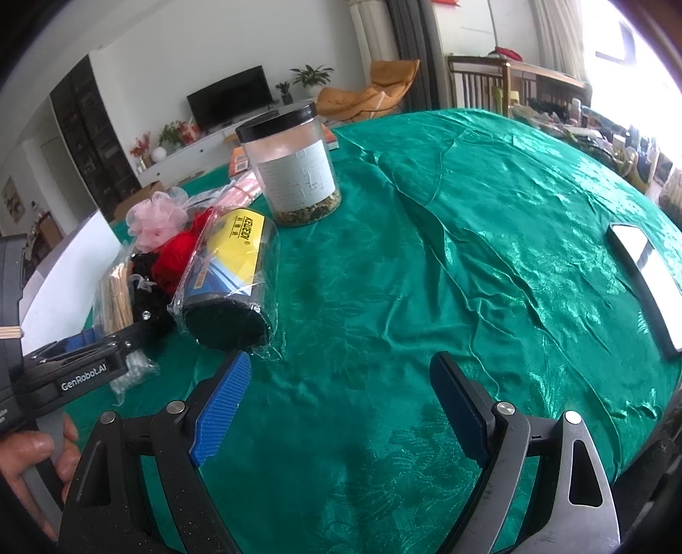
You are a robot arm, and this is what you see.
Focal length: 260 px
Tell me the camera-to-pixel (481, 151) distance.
Somewhere near 32.6 centimeters.

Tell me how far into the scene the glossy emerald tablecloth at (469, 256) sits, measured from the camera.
It's about 19.0 centimeters away.

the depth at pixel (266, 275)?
Roughly 17.2 centimeters.

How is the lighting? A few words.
Bright daylight, overexposed at the upper right.

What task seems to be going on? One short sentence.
Someone is using hand-held grippers at a table of assorted items, perhaps to pick up or sort them.

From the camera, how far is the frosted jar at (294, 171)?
23.0 centimeters from the camera.

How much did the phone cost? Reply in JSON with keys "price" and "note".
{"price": null, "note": "The price can't be told from the photo."}

